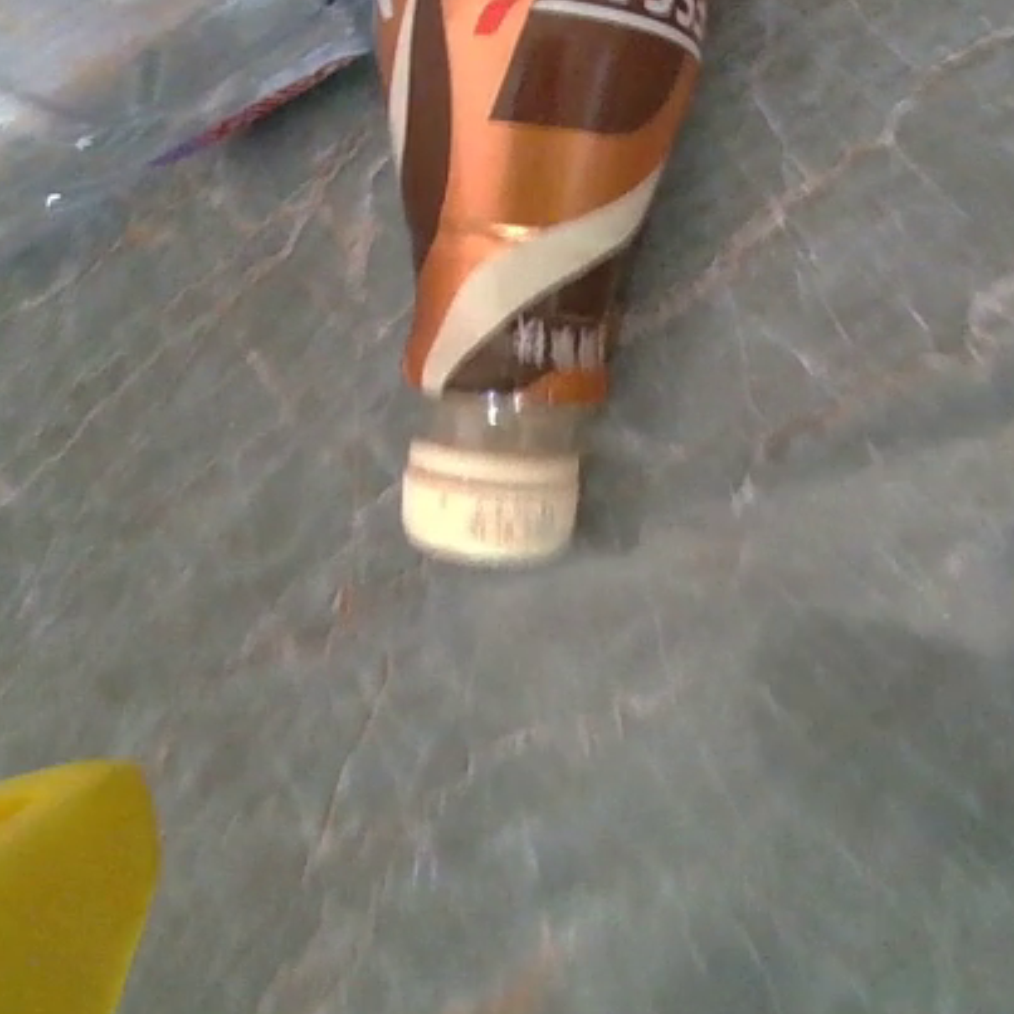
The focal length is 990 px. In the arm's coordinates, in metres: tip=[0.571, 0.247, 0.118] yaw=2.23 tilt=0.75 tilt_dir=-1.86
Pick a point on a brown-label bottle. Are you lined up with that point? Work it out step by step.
Brown-label bottle: pixel (527, 142)
Spot straight below the gripper: (841, 699)
Offset right in the picture ≈ -0.034 m
Offset up in the picture ≈ 0.090 m
Picture right, in the arm's axes = (cos(yaw), sin(yaw)) = (cos(2.23), sin(2.23)) = (-0.612, 0.790)
Picture up, in the arm's axes = (-sin(yaw), cos(yaw)) = (-0.790, -0.612)
Move = offset right × picture right + offset up × picture up = -0.034 × (-0.612, 0.790) + 0.090 × (-0.790, -0.612) = (-0.050, -0.082) m
Goal = tip + move = (0.571, 0.247) + (-0.050, -0.082) = (0.521, 0.165) m
Length of the move = √((-0.050)² + (-0.082)²) = 0.096 m
Lined up (within 0.02 m)? 0.096 ≥ 0.02, so no
